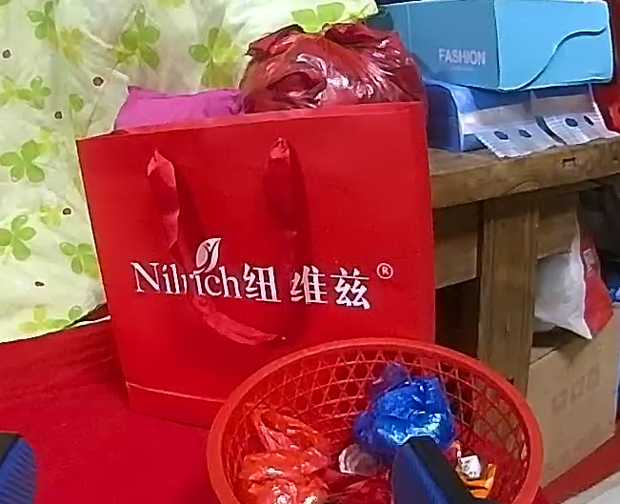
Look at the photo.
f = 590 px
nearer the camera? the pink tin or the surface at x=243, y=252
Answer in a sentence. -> I don't see the pink tin anywhere in the frame.
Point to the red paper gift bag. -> x=262, y=257
